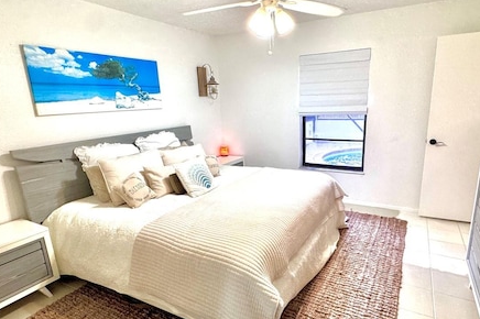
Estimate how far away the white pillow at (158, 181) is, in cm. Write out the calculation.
Opposite edges: (142, 172), (174, 172)
Physical size ~ 28.5 cm
Size in pixels = 174 - 142 = 32 px
Focal length ~ 290 px
Distance from the camera = focal length * physical size / size in pixels = 290 * 28.5 / 32 = 258.3 cm
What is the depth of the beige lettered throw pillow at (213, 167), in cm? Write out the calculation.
Opposite edges: (209, 155), (218, 176)
Physical size ~ 24.1 cm
Size in pixels = sqrt((218 - 209)**2 + (176 - 155)**2) = 23 px
Distance from the camera = focal length * physical size / size in pixels = 290 * 24.1 / 23 = 303.9 cm
